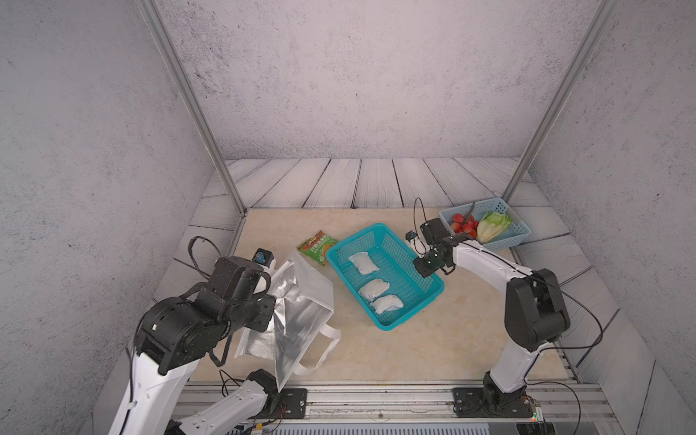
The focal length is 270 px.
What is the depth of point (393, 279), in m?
1.016
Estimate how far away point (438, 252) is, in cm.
70.4
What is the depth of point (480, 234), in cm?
107.5
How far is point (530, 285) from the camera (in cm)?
52.8
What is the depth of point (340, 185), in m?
1.177
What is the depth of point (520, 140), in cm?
101.4
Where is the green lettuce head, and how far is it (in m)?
(492, 224), 1.086 m
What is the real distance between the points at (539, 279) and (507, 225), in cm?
64.2
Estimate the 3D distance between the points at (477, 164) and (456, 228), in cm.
27.4
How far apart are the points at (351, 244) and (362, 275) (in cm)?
12.2
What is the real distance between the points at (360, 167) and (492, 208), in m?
0.601
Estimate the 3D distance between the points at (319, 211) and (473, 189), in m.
0.692
